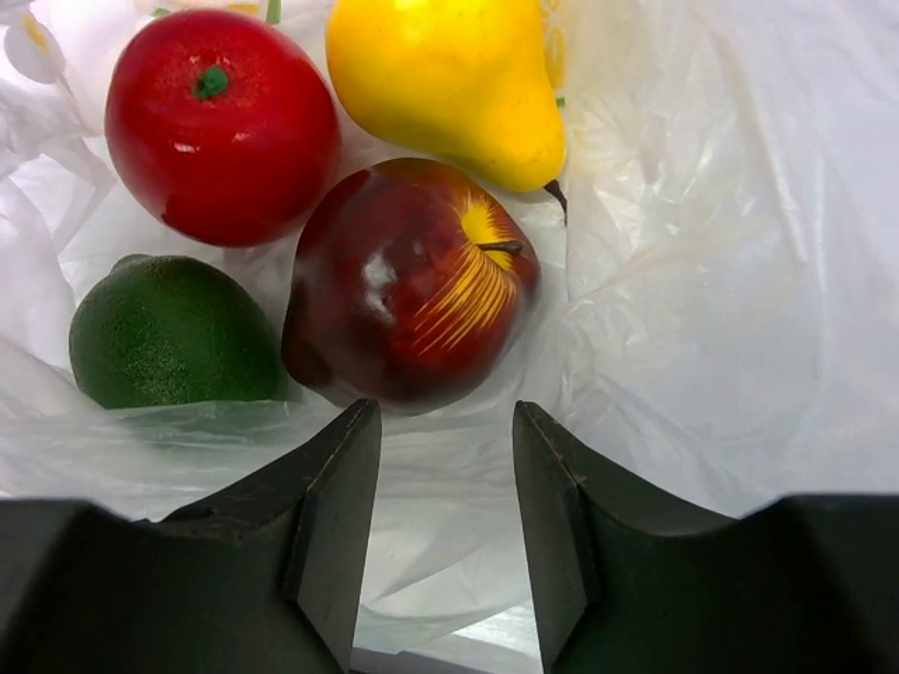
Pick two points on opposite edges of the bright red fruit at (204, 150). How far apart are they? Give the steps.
True size ≈ 7.0 cm
Edges: (161, 219), (279, 33)
Apparent size = √((279 - 161)² + (219 - 33)²) = 220 px
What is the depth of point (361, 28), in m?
0.153
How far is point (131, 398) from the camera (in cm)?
17.5
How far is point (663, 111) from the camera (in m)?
0.201
